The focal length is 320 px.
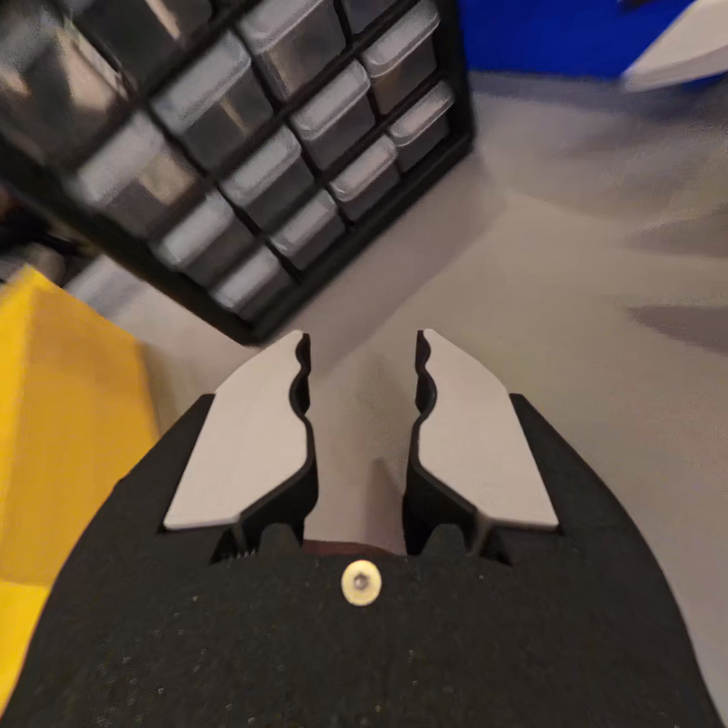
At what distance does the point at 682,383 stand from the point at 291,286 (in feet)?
0.818

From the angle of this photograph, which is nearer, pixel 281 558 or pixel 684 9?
pixel 281 558

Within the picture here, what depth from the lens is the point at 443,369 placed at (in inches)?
3.98

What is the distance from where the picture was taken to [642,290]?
0.559 feet

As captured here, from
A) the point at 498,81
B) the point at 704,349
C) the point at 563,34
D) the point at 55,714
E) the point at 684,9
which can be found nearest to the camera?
the point at 55,714

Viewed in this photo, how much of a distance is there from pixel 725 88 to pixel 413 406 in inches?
11.13

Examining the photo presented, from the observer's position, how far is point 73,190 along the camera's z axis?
6.43 inches

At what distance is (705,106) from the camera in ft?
0.659

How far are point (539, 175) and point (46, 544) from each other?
370mm

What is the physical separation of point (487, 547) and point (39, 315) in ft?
1.160

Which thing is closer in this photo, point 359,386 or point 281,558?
point 281,558

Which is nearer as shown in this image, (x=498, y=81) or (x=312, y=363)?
(x=312, y=363)

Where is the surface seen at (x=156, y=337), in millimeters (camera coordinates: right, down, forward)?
(-231, -31, 363)

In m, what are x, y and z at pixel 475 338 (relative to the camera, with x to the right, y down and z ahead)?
(0.069, -0.016, 0.200)

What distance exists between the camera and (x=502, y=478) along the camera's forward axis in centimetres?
6.9

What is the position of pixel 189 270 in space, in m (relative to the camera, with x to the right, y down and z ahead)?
(-0.118, -0.064, 0.220)

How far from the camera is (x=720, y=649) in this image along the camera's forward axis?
11.1 cm

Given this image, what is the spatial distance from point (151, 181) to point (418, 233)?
0.593 feet

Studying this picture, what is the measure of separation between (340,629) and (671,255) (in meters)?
0.231

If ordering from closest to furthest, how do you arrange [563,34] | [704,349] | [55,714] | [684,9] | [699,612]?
[55,714] < [699,612] < [704,349] < [684,9] < [563,34]

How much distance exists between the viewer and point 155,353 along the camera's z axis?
350mm

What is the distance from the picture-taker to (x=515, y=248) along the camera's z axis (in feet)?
0.705

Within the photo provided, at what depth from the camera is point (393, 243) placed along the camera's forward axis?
266mm
